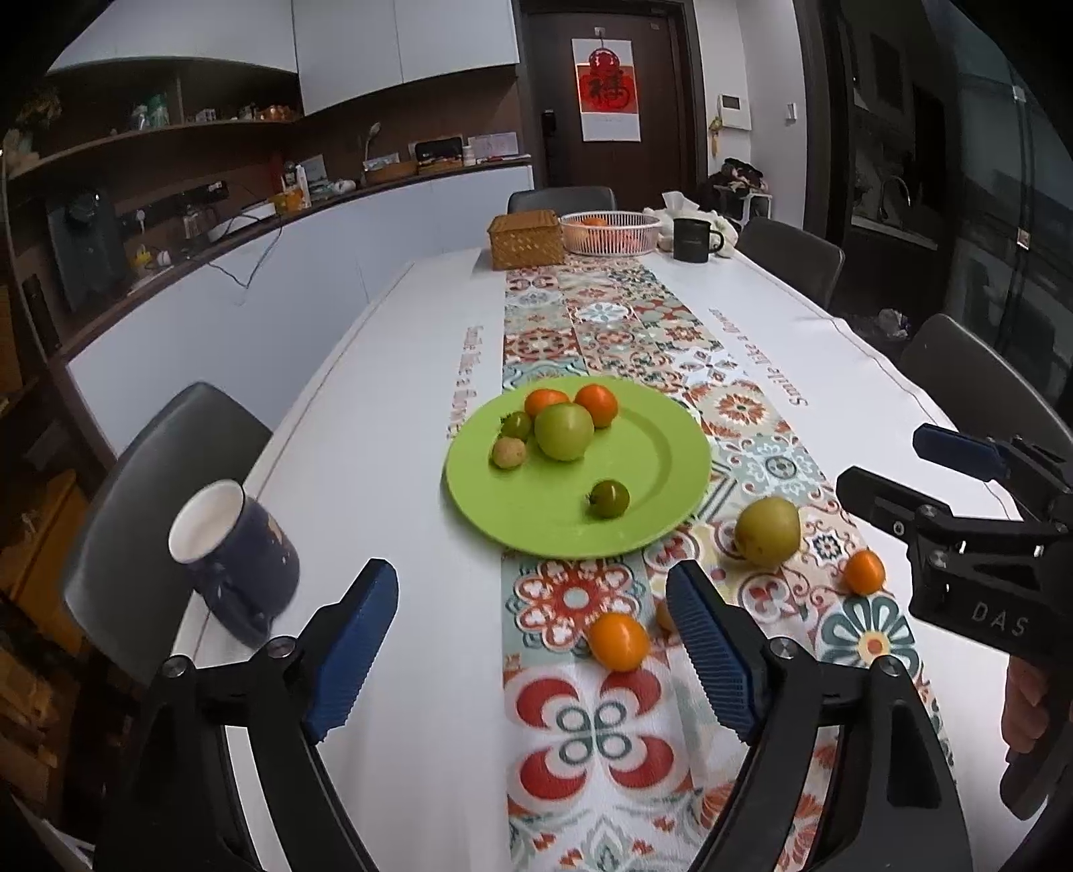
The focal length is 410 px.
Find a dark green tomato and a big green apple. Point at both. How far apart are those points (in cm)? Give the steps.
Dark green tomato: pixel (608, 498), depth: about 28.5 cm
Big green apple: pixel (563, 430), depth: about 32.1 cm
Offset across the image: about 5.8 cm
Depth offset = 32.1 - 28.5 = 3.6 cm
Distance = sqrt(offset across the image^2 + depth offset^2) = sqrt(5.8^2 + 3.6^2) = 6.8 cm
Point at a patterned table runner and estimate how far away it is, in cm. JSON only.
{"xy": [603, 322], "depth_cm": 56.6}
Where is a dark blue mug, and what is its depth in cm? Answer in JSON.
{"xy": [234, 559], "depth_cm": 21.5}
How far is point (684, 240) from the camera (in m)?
0.772
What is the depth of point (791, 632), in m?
0.210
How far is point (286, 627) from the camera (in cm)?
25.1
